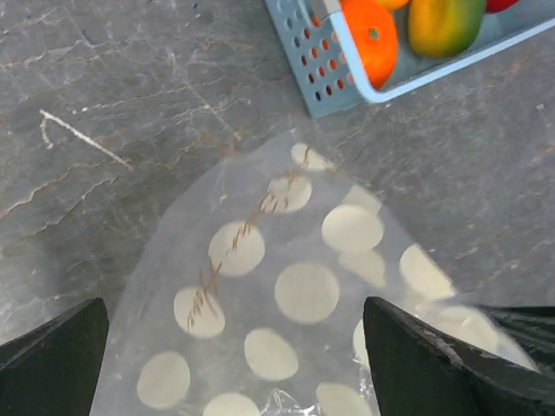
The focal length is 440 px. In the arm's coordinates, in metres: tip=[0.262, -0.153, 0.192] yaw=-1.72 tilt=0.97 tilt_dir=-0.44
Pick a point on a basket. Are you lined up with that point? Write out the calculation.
Basket: at (335, 84)
Spot straight below the gripper: (141, 283)
Error right in the picture ~ 0.134 m
Error up in the picture ~ 0.145 m
Picture right, in the arm's axes = (cos(yaw), sin(yaw)) = (cos(-1.72), sin(-1.72)) = (-0.149, -0.989)
Picture up, in the arm's axes = (-sin(yaw), cos(yaw)) = (0.989, -0.149)
Move = error right * picture right + error up * picture up = 0.134 * (-0.149, -0.989) + 0.145 * (0.989, -0.149) = (0.123, -0.154) m
Goal = tip + move = (0.262, -0.153) + (0.123, -0.154) = (0.385, -0.307) m
Length of the move = sqrt(0.123**2 + (-0.154)**2) = 0.197 m
Lined up (within 0.02 m)? 0.197 >= 0.02, so no
